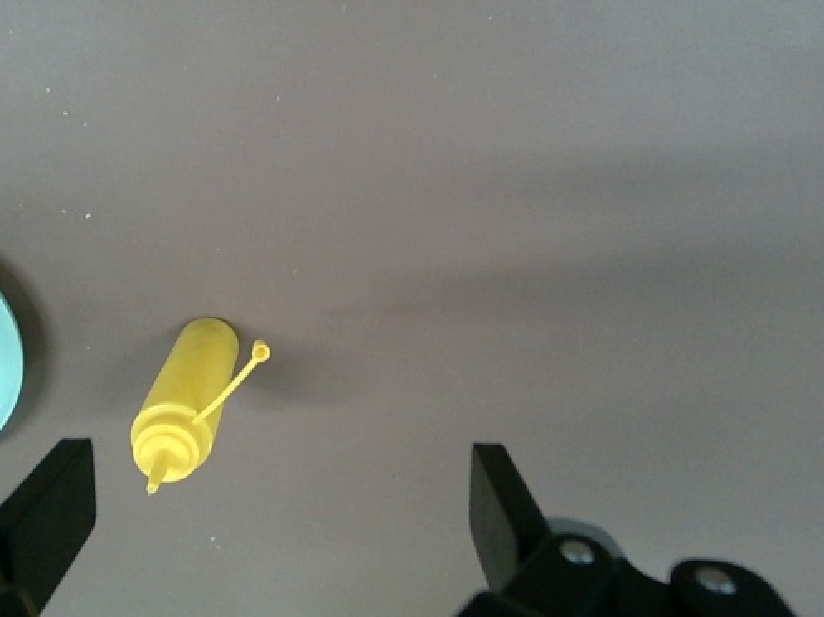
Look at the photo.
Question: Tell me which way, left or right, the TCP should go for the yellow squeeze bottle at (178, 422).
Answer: Left

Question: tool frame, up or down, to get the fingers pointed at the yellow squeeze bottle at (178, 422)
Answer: Down

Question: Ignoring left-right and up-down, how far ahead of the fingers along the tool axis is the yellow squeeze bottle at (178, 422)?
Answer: 196 millimeters

